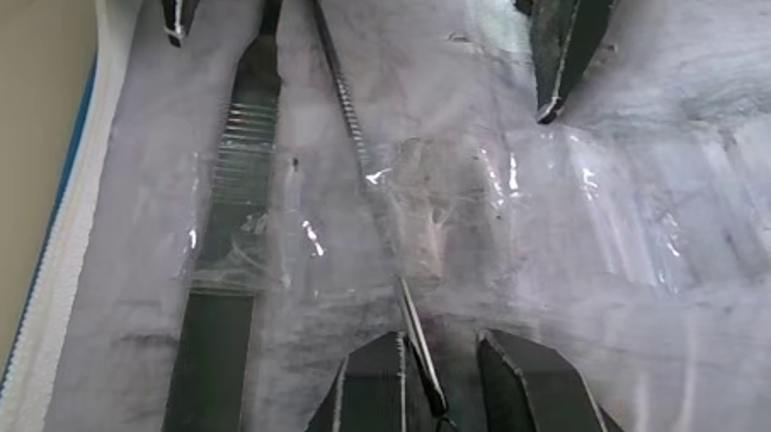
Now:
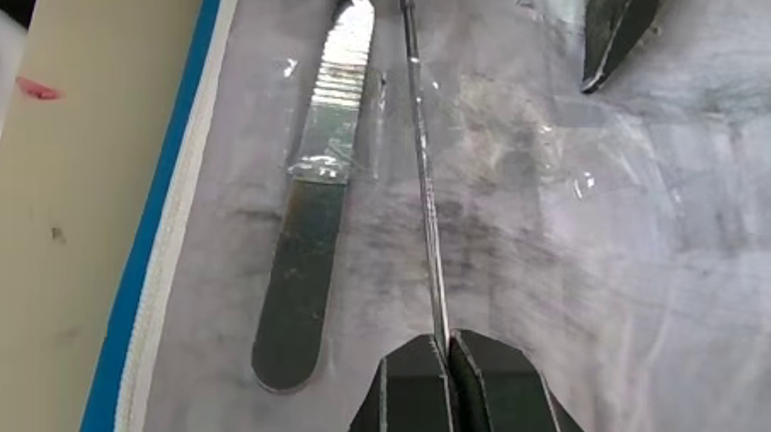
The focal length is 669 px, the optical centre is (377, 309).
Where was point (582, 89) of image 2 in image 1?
[539, 118]
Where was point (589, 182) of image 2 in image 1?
[562, 224]
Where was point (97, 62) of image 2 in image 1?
out of view
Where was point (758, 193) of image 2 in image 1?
[769, 206]
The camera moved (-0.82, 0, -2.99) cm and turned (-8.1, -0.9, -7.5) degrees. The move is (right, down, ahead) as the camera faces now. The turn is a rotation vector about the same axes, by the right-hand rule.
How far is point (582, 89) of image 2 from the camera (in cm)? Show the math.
In image 1: (539, 118)
Lens distortion: small
Corrected for the turn = (539, 118) rotated by (8.1, 0.9, 7.5) degrees = (590, 35)
Shift in y = 35 - 89 = -54 px
Pixels from centre = 35 - 309 = -274 px
Depth = (focal length × move down - pixels from centre × move ahead) / shift = (669 × 0 - (-274) × (-2.99)) / (-54) = (0 - 819.26) / (-54) = -819.26 / (-54) = 15.2 cm
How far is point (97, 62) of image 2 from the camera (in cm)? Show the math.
In image 1: out of view, so can't triangulate
Depth ≈ 15.1 cm
